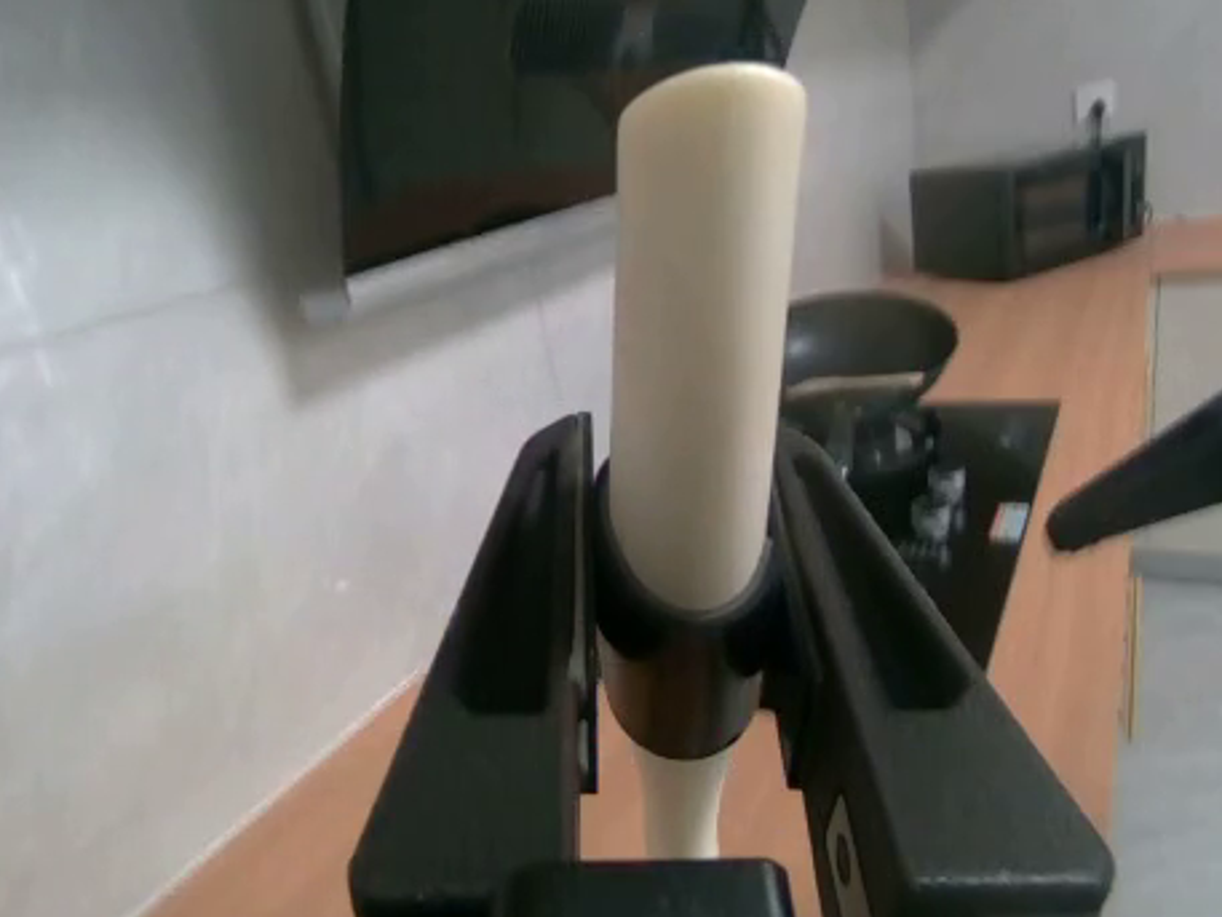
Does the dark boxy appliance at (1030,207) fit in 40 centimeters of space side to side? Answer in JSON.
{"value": true}
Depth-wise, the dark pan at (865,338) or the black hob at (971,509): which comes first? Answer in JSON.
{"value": "black hob"}
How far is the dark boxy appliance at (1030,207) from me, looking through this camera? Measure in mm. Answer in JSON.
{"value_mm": 1497}
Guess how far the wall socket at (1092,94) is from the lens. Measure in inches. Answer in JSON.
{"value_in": 63.7}
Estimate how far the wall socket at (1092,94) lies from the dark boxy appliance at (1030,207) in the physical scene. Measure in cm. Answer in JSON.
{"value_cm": 33.8}
